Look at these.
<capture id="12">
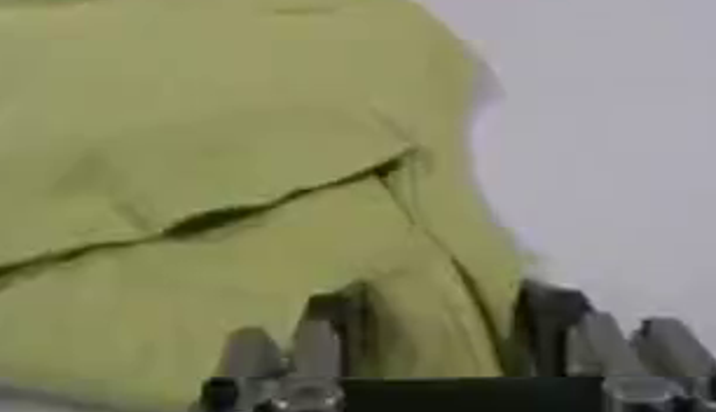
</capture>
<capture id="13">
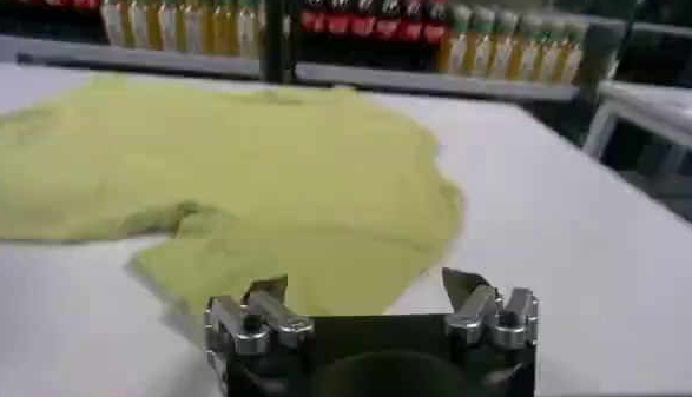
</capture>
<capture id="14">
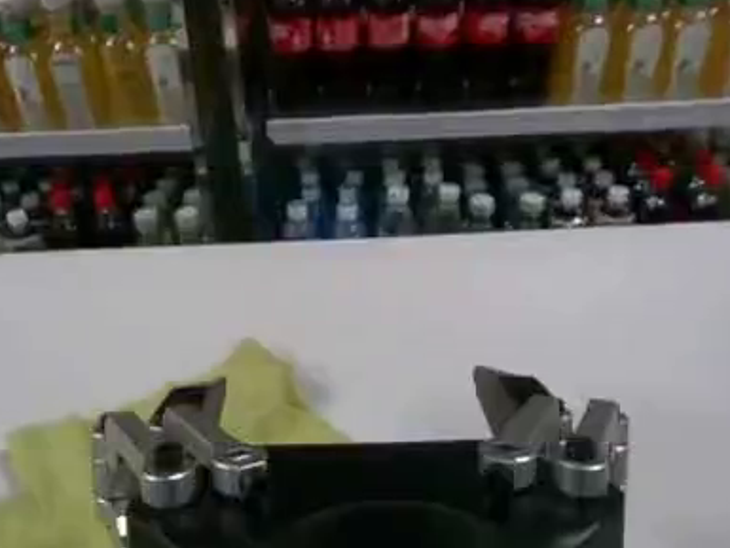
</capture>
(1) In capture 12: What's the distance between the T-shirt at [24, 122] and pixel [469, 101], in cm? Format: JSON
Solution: {"estimate_cm": 18.3}
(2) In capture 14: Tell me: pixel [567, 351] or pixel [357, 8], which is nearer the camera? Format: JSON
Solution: {"estimate": "pixel [567, 351]"}
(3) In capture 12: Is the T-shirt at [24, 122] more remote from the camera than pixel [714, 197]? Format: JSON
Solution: {"estimate": true}
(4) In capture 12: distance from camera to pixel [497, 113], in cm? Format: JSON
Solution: {"estimate_cm": 32.7}
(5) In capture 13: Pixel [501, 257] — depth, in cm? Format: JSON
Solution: {"estimate_cm": 27.2}
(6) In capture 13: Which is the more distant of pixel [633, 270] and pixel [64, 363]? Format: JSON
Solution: {"estimate": "pixel [633, 270]"}
